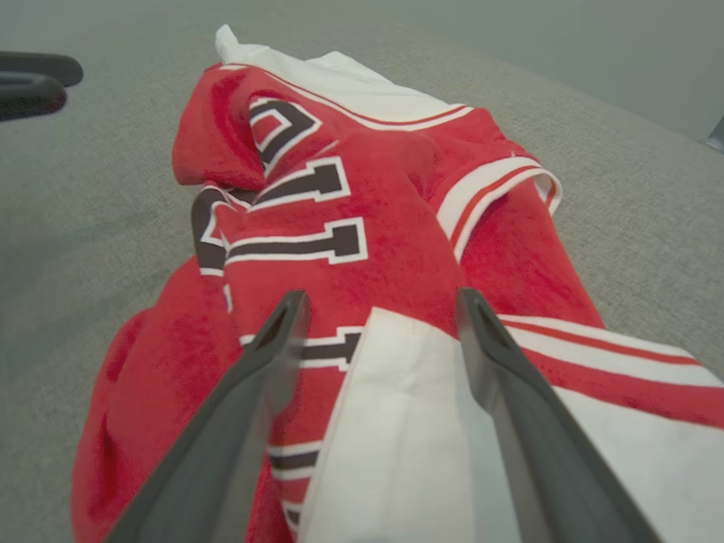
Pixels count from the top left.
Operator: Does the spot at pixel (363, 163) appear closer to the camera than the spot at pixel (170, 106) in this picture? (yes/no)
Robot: yes
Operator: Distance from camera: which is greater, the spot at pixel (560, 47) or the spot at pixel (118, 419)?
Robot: the spot at pixel (560, 47)
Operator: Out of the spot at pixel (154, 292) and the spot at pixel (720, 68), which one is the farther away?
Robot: the spot at pixel (720, 68)
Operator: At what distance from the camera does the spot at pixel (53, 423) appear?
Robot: 129 mm
